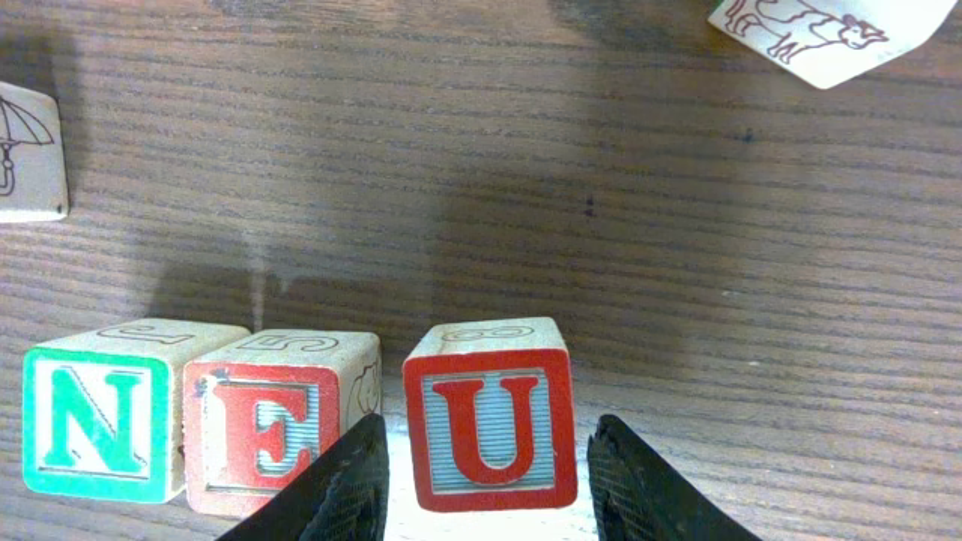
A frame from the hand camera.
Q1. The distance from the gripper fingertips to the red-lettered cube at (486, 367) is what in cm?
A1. ~1.9 cm.

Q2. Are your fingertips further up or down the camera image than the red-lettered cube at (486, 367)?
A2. Down.

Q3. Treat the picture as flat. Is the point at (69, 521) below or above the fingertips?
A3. Below.

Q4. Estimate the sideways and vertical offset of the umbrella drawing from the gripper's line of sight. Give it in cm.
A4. 10.3 cm to the left and 5.3 cm up.

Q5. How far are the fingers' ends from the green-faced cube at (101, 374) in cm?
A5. ~7.3 cm.

